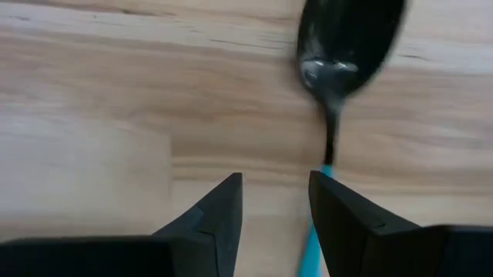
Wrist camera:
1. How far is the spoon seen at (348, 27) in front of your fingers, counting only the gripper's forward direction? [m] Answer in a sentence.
Moving straight along its axis, the tool tip reaches the level of the spoon seen at (348, 27) after 0.017 metres.
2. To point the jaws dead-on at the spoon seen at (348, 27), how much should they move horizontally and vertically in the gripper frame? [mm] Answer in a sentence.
Move the gripper 30 millimetres to the right and 63 millimetres up.
